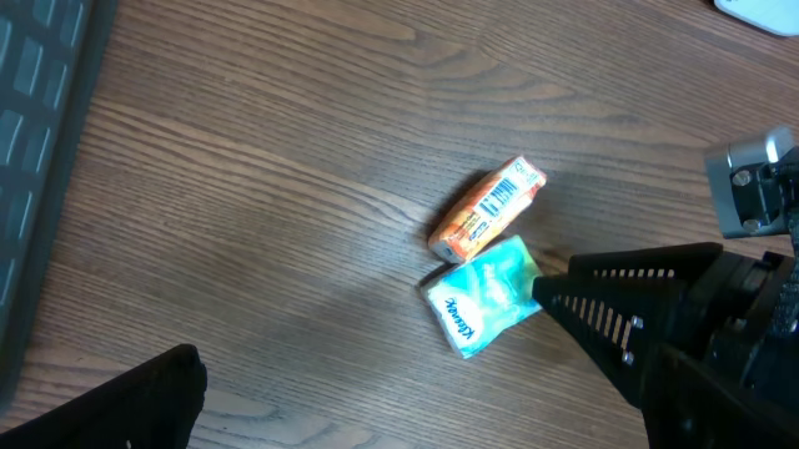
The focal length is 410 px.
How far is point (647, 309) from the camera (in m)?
0.18
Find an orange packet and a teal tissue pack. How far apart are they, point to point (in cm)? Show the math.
Orange packet: pixel (497, 198), depth ≈ 24.7 cm
Teal tissue pack: pixel (478, 294), depth ≈ 26.2 cm
Offset across the image ≈ 6.2 cm
Depth offset = 26.2 - 24.7 = 1.5 cm
Total distance = sqrt(offset across the image^2 + depth offset^2) = sqrt(6.2^2 + 1.5^2) = 6.4 cm
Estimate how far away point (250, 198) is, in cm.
27.7
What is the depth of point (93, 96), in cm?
26.9
